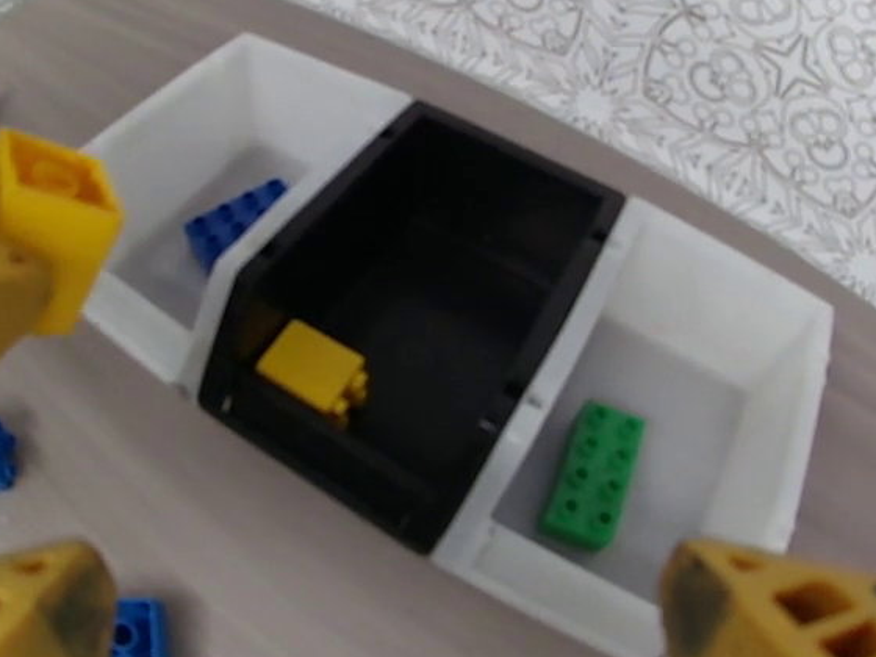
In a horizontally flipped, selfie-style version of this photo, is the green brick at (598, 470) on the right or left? left
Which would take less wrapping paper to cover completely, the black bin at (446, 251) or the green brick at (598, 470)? the green brick
